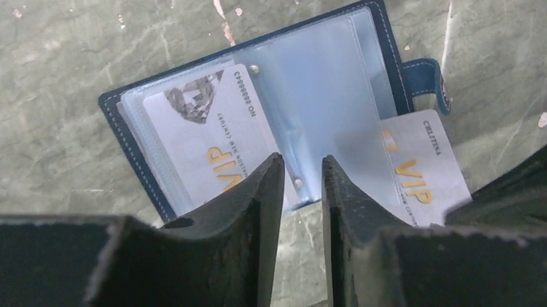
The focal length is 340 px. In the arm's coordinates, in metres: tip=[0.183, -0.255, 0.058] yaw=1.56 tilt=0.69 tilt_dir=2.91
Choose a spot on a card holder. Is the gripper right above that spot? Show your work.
Card holder: pixel (325, 68)
Where the gripper would land: (291, 130)
Error right in the picture: about 0.019 m
Error up in the picture: about 0.036 m
Picture right, in the arm's axes = (cos(yaw), sin(yaw)) = (cos(1.56), sin(1.56)) = (0.011, 1.000)
Picture up, in the arm's axes = (-sin(yaw), cos(yaw)) = (-1.000, 0.011)
Move = error right * picture right + error up * picture up = 0.019 * (0.011, 1.000) + 0.036 * (-1.000, 0.011) = (-0.036, 0.019) m
New position = tip + move = (0.183, -0.255) + (-0.036, 0.019) = (0.147, -0.236) m
Distance to move = sqrt((-0.036)^2 + 0.019^2) = 0.041 m
Lined up (within 0.02 m)? 0.041 >= 0.02, so no
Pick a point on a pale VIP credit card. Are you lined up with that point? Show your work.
Pale VIP credit card: pixel (206, 113)
Where the gripper would land: (291, 130)
Error right in the picture: about -0.045 m
Error up in the picture: about 0.014 m
Picture right, in the arm's axes = (cos(yaw), sin(yaw)) = (cos(1.56), sin(1.56)) = (0.011, 1.000)
Picture up, in the arm's axes = (-sin(yaw), cos(yaw)) = (-1.000, 0.011)
Move = error right * picture right + error up * picture up = -0.045 * (0.011, 1.000) + 0.014 * (-1.000, 0.011) = (-0.014, -0.045) m
New position = tip + move = (0.183, -0.255) + (-0.014, -0.045) = (0.169, -0.300) m
Distance to move = sqrt((-0.014)^2 + (-0.045)^2) = 0.047 m
Lined up (within 0.02 m)? 0.047 >= 0.02, so no
